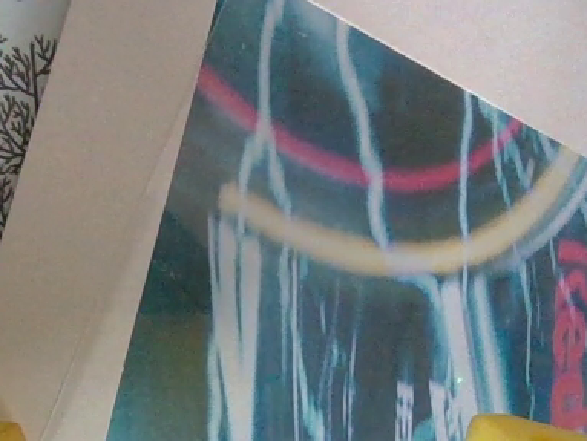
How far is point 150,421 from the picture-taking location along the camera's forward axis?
104mm

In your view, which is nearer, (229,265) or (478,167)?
(229,265)

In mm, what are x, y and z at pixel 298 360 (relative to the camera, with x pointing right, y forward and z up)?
(1, 123, -29)

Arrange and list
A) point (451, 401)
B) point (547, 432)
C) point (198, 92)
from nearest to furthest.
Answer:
1. point (547, 432)
2. point (198, 92)
3. point (451, 401)

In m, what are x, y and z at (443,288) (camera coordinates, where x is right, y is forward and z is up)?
(0.035, 0.147, -0.016)

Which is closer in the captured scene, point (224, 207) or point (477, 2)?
point (224, 207)

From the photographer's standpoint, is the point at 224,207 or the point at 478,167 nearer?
the point at 224,207

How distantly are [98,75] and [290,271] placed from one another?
0.053m

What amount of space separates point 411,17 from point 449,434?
0.326ft

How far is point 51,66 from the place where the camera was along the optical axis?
9.7 cm

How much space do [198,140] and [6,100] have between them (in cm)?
3.4

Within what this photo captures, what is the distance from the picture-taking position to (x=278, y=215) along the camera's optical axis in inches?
4.78

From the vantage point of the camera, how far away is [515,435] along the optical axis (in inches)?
3.29

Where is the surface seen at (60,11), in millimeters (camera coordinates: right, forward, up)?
(-40, 98, 36)

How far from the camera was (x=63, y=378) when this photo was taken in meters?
0.097

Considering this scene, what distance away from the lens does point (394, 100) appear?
139mm

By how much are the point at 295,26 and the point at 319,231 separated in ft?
0.139

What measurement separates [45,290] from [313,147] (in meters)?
0.061

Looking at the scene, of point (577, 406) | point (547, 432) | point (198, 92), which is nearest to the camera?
point (547, 432)

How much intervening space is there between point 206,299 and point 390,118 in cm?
6.0

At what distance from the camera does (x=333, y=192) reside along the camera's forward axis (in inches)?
5.09

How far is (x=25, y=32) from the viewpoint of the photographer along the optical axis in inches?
3.72

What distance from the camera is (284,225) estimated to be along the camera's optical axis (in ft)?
0.402
